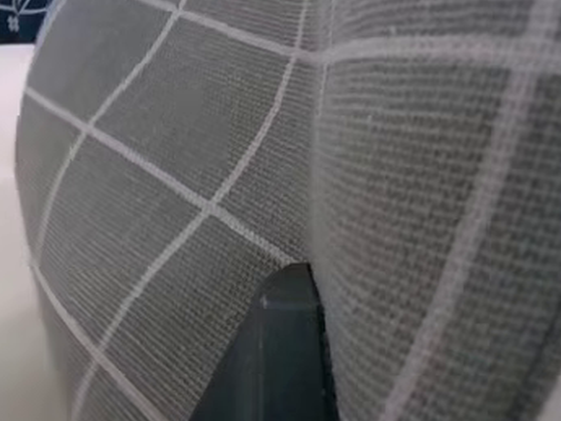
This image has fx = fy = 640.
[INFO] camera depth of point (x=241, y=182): 4.3 inches
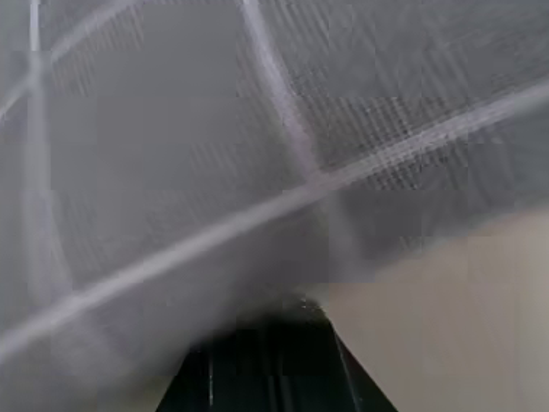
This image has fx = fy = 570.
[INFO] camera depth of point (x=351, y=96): 2.7 inches
